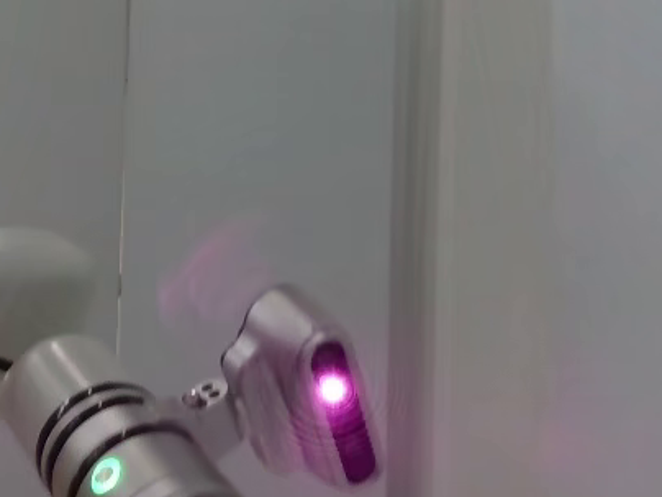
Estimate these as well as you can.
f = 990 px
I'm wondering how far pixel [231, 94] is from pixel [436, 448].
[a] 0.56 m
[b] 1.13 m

a

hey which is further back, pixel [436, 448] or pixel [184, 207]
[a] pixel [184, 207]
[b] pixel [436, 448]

a

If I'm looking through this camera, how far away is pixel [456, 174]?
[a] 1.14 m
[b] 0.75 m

a

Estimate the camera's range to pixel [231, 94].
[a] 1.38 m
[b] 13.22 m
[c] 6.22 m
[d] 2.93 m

a

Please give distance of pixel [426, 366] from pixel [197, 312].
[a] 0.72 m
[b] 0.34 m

b

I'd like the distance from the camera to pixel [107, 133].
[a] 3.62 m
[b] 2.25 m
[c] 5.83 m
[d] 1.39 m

d

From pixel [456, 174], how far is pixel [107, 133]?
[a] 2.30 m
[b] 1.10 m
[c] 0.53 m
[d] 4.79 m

c

